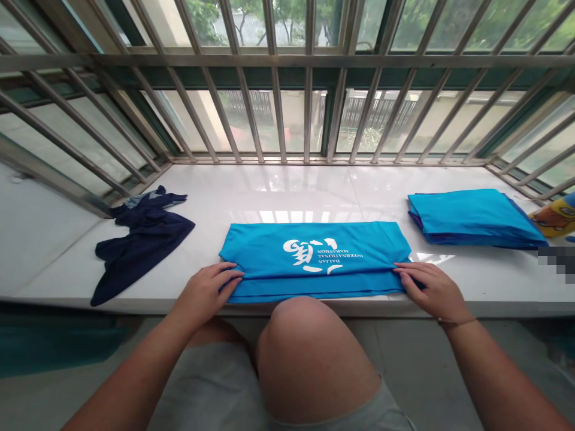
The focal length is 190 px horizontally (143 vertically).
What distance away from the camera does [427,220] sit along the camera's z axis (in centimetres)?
46.4

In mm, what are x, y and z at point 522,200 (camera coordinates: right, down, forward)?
(861, -70, 598)

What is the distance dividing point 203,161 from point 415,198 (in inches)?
34.40

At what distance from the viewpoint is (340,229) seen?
0.531 metres

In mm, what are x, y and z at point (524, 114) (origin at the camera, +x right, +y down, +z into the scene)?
(853, -482, 569)

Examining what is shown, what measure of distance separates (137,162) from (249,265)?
0.704 meters

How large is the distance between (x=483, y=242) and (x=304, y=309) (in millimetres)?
504

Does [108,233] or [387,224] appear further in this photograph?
[108,233]

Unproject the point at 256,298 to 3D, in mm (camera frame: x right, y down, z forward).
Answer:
(-64, 236, 418)

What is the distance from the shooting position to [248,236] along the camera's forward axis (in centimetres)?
53.4

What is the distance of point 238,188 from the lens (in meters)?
1.001

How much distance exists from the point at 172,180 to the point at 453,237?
1.117 metres

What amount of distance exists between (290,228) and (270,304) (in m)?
0.243

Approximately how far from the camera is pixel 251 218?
4.440 feet

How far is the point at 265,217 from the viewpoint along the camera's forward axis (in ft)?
4.310

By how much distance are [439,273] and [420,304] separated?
9.0 cm

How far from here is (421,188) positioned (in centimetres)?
81.7

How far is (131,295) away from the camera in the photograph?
1.508 feet

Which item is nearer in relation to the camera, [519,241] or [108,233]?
[519,241]

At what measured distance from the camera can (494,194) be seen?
0.496 m
